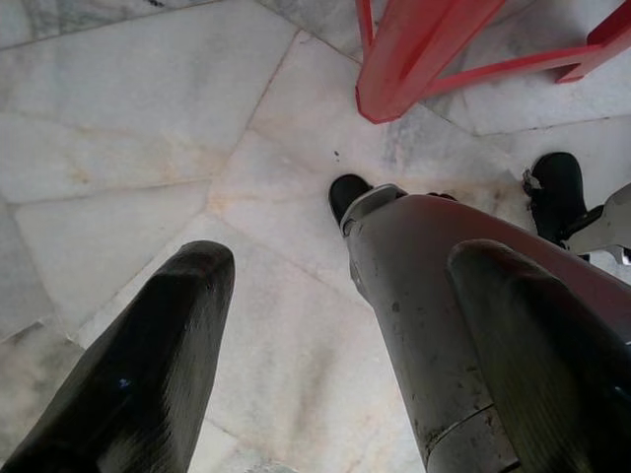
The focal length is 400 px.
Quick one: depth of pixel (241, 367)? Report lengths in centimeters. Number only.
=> 66.2
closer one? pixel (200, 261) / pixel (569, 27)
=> pixel (200, 261)
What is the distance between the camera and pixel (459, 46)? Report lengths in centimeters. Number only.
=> 34.4
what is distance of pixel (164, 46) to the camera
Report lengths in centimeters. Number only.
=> 59.6
